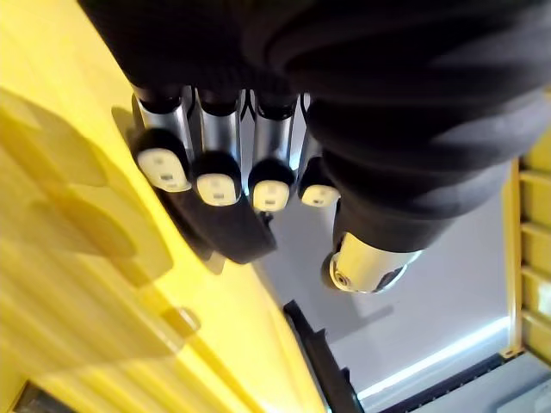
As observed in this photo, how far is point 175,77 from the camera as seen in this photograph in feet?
0.236

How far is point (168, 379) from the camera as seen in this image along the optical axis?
8.9cm

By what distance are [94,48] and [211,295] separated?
0.568ft

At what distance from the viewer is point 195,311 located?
112 mm

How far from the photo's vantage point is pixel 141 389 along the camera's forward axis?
8.3cm

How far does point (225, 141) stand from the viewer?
115 mm

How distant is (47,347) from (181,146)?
78 millimetres

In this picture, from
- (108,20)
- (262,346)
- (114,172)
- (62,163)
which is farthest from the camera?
(262,346)

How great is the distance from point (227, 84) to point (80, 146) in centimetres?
6.3

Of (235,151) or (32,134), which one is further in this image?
(235,151)

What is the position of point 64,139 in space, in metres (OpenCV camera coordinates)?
(-0.073, -0.026, 0.087)

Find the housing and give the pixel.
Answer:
[227, 236]

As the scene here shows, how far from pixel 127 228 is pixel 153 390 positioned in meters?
0.056

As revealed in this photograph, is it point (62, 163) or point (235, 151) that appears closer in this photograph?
point (62, 163)

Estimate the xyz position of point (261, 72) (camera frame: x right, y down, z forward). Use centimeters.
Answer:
(-0.5, -3.8, 6.8)

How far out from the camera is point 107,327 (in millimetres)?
75

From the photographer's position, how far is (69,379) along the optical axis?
7.2cm

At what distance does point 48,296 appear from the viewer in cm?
6.8
